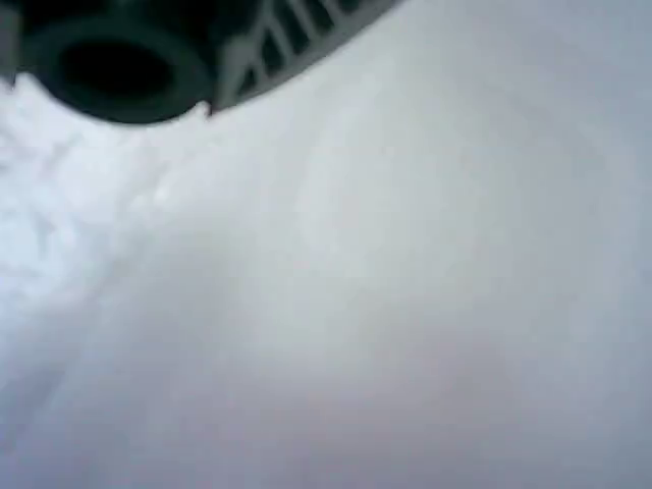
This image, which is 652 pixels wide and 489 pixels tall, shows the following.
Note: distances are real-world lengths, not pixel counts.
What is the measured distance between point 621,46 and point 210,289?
0.17 m

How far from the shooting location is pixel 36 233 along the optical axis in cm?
17.7

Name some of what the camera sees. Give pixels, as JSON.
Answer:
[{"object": "held sleeve", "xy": [154, 102]}]

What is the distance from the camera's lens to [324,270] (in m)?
0.18

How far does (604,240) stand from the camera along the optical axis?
179 millimetres

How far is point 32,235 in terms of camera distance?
6.97 inches

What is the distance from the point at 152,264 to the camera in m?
0.18

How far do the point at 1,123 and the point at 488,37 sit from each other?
0.17 m

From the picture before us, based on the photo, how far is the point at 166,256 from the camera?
18.1 centimetres

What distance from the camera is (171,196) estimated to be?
0.17m

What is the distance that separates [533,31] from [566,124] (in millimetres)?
34

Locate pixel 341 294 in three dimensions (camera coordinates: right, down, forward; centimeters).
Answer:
(0.2, 2.0, 18.7)

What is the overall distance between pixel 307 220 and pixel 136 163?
6.5cm

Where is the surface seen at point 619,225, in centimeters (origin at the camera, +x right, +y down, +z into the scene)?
(10.9, -0.7, 17.7)

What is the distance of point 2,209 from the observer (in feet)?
0.57
